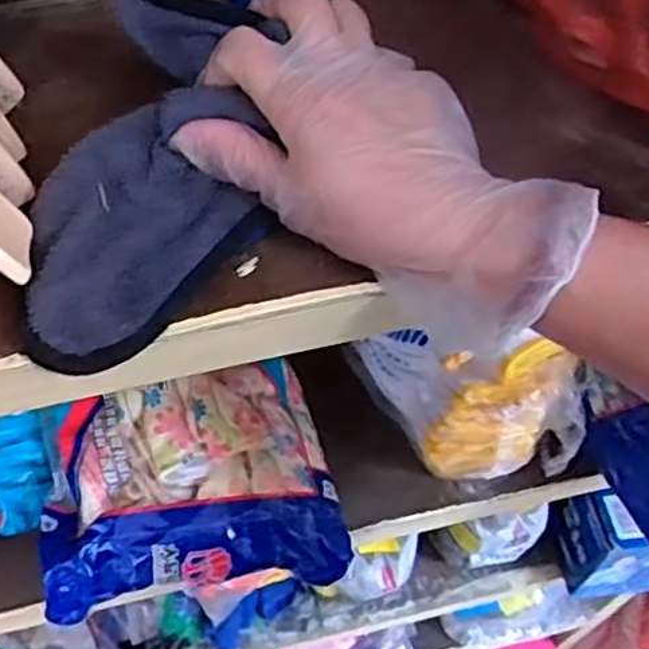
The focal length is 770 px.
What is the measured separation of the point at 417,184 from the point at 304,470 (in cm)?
29.9

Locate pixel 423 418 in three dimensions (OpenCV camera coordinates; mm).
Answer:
(67, 63, 552)

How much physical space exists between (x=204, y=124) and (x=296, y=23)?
55 millimetres

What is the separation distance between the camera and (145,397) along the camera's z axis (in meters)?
0.53

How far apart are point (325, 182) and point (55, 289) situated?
11.0cm

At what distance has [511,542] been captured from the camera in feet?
2.57

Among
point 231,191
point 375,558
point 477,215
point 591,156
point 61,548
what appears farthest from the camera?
point 375,558

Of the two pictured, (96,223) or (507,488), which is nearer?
(96,223)

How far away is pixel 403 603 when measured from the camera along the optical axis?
84.3cm

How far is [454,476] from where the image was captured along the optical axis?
1.840ft

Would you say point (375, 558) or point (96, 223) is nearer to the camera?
point (96, 223)

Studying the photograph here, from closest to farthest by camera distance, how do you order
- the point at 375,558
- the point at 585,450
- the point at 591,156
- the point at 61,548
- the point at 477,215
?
the point at 477,215 → the point at 591,156 → the point at 61,548 → the point at 585,450 → the point at 375,558

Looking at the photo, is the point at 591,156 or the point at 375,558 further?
the point at 375,558

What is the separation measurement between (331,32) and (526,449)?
0.33 meters

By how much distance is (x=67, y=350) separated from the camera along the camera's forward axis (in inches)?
11.29

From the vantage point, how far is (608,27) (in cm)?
35.8

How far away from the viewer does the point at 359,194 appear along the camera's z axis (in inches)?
11.11

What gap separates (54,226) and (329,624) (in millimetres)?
641

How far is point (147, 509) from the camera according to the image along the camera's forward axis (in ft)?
1.63

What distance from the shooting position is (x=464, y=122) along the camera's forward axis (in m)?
0.32

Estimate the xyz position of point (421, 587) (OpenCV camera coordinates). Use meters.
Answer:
(0.097, 0.270, 0.852)

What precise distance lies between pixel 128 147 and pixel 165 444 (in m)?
0.26

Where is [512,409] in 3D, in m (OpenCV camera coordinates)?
(0.114, 0.050, 0.498)
